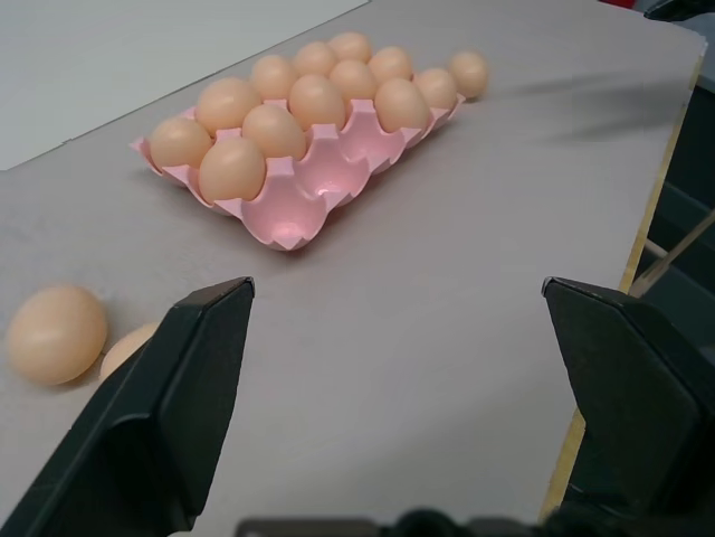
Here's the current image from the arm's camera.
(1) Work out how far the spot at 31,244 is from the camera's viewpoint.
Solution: In camera coordinates, the spot at 31,244 has a depth of 23.7 cm.
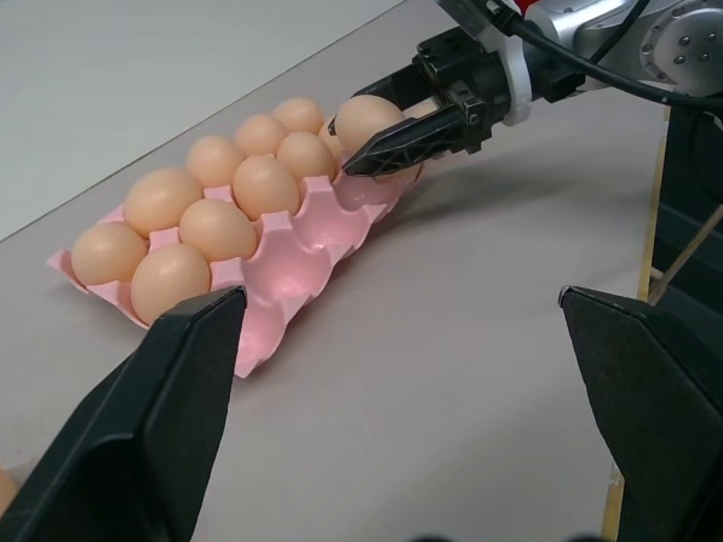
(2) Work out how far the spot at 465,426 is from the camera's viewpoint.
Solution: In camera coordinates, the spot at 465,426 has a depth of 21.8 cm.
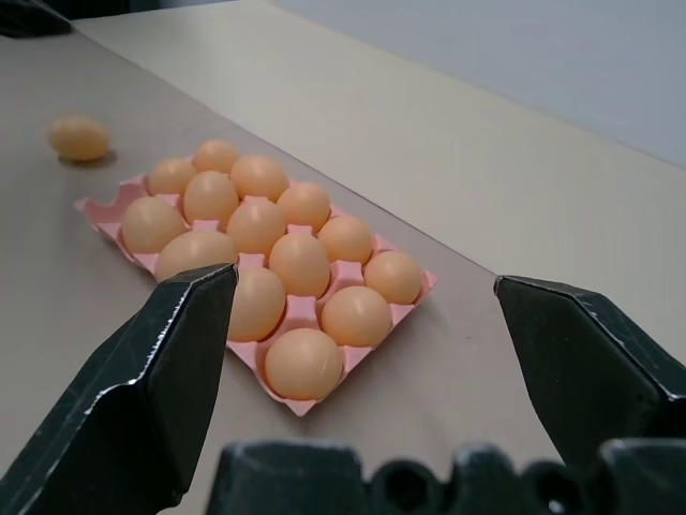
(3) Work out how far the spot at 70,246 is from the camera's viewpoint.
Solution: In camera coordinates, the spot at 70,246 has a depth of 30.0 cm.
